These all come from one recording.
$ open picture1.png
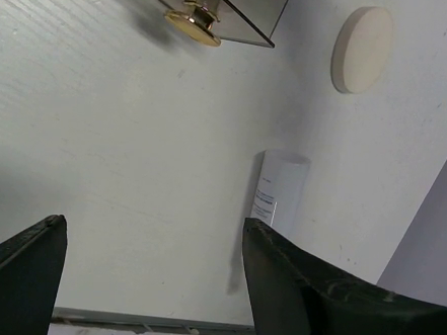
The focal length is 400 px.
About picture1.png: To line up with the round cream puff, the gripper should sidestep right.
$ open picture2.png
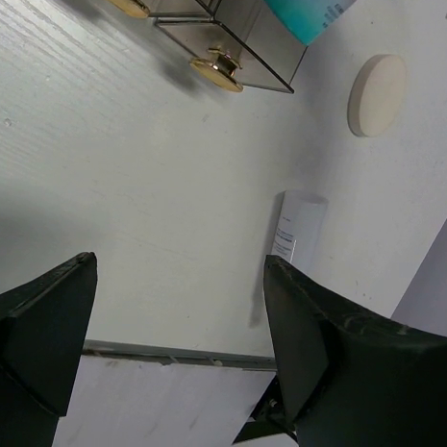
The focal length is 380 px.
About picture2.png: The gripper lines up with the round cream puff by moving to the right.
